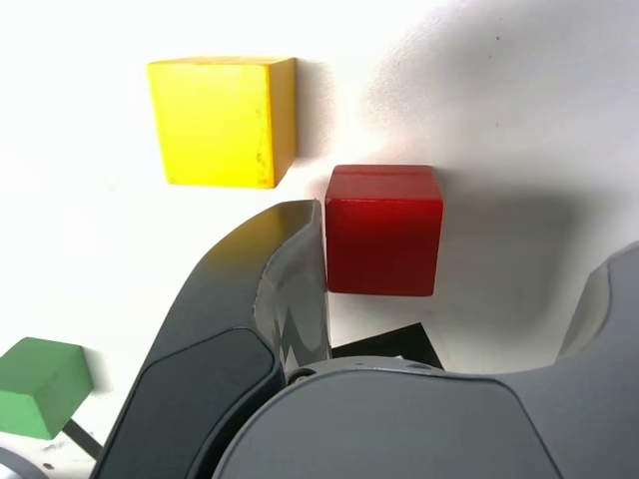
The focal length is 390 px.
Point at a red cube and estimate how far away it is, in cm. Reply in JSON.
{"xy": [382, 243], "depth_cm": 13.9}
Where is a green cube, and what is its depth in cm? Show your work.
Pixel: (41, 383)
Opposite edges: (46, 340), (46, 439)
Apparent size = 439 - 340 = 99 px
True size: about 5.8 cm
Distance from the camera = focal length * true size / apparent size = 390 * 5.8 / 99 = 22.8 cm
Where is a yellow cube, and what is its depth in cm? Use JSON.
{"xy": [221, 121], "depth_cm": 12.6}
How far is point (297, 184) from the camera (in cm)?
17.6
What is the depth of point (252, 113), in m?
0.124
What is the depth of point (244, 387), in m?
0.065
